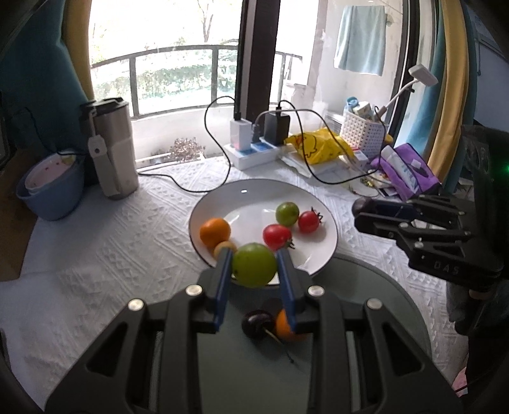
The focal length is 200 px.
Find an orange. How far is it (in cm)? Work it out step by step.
Pixel: (216, 230)
Edge pixels: (201, 239), (228, 224)
Apparent span = √((228 − 201)² + (239 − 224)²) = 31 px
True span ≈ 3.4 cm
Distance = focal length × true span / apparent span = 200 × 3.4 / 31 = 21.9 cm
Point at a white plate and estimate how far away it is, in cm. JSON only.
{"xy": [248, 204], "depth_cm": 28.0}
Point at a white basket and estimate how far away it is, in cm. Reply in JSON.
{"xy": [365, 135], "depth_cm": 37.7}
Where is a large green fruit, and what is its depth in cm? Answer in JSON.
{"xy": [255, 265], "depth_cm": 10.9}
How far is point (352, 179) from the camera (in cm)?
36.2
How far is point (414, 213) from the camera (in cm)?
14.0
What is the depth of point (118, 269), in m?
0.182
